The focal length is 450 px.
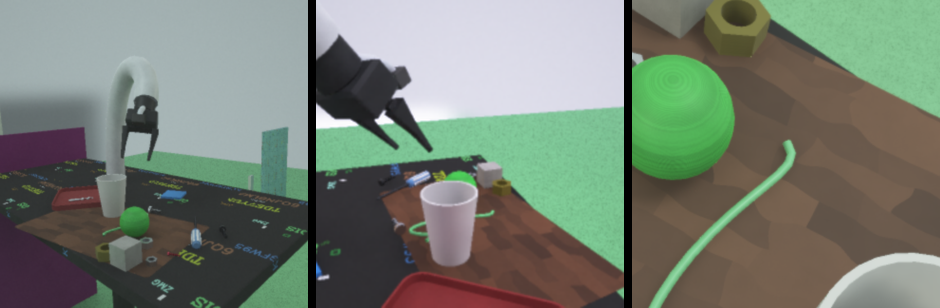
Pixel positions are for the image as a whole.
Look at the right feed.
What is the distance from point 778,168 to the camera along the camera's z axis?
0.274 meters

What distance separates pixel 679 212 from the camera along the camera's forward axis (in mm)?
250

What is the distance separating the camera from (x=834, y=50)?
1533 millimetres

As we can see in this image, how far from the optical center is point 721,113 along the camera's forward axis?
0.224m
